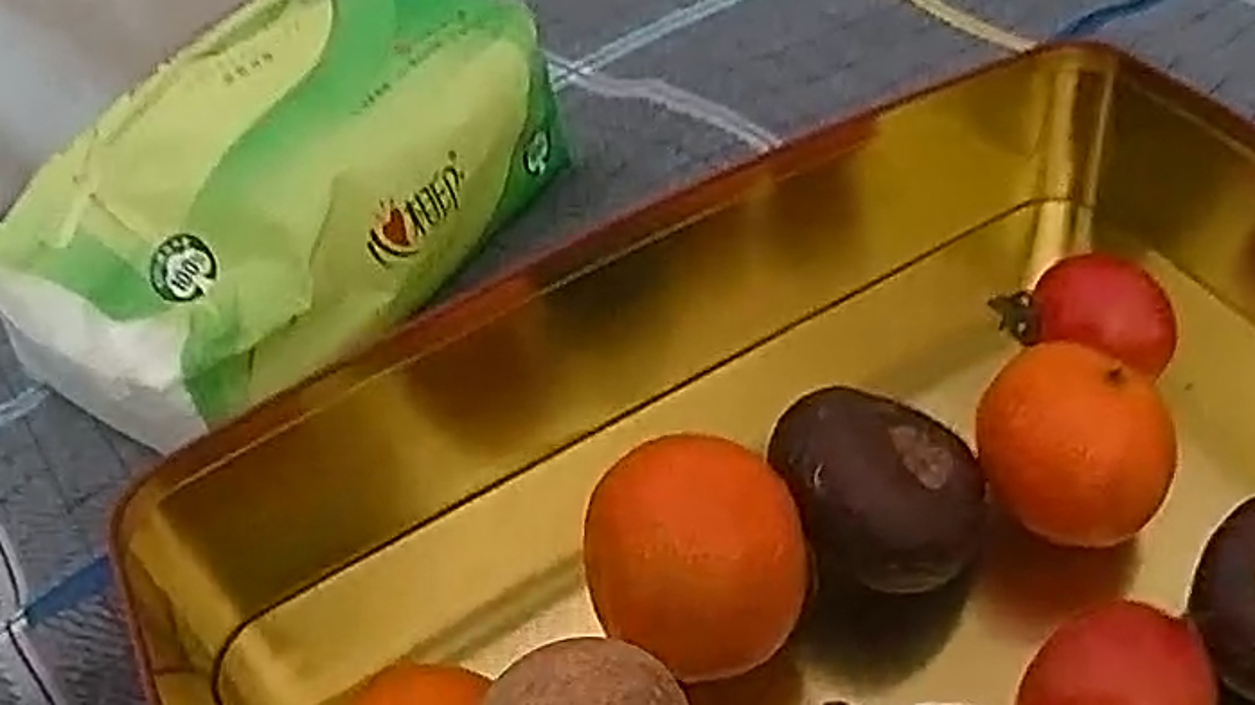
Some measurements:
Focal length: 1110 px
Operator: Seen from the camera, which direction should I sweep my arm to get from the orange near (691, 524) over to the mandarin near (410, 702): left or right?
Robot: left
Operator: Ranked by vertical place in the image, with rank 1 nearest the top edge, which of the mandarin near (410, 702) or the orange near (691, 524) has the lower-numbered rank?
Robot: the orange
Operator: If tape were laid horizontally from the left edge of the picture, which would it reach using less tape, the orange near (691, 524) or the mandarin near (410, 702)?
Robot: the mandarin
